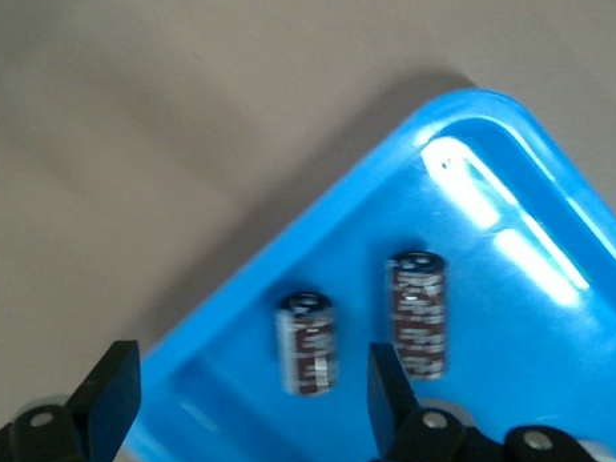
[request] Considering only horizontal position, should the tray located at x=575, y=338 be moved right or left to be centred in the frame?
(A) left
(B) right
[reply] A
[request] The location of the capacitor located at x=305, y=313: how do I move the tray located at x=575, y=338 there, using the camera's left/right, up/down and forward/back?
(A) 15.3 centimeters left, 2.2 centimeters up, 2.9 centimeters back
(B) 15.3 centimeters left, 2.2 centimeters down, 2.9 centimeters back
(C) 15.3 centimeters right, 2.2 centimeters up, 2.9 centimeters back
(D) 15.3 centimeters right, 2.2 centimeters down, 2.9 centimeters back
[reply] A
